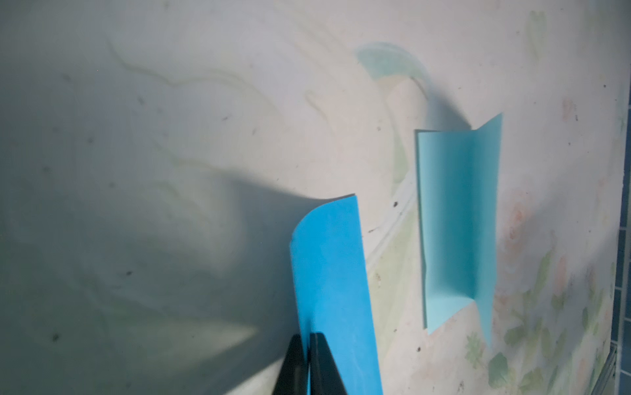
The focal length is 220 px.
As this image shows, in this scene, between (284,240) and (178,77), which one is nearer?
(178,77)

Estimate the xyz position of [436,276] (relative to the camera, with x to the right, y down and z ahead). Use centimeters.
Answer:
(8.6, 4.1, 14.8)

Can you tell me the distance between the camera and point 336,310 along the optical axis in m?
0.100

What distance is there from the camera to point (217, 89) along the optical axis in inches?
3.03

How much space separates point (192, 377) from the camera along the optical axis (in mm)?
80

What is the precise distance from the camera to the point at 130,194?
0.068m

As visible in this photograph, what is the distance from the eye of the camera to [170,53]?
0.070m

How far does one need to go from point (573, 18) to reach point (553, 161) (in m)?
0.131

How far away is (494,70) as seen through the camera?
16.3cm

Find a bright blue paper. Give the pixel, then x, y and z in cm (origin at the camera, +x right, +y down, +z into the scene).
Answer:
(331, 273), at (1.0, 2.6, 10.0)

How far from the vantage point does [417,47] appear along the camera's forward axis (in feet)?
0.400

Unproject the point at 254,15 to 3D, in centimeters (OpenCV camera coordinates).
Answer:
(-2.0, -6.7, 8.1)

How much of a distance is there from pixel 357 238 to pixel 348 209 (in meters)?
0.014

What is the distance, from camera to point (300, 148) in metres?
0.094

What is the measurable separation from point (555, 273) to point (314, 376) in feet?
1.154

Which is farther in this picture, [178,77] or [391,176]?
[391,176]

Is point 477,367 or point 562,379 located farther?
point 562,379
